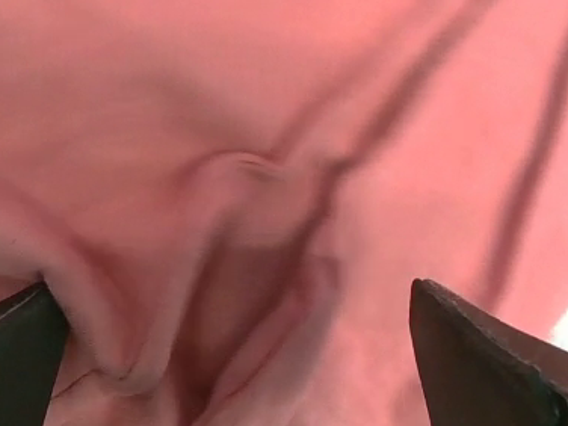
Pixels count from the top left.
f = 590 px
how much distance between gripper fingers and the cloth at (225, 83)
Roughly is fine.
Distance is 5 centimetres.
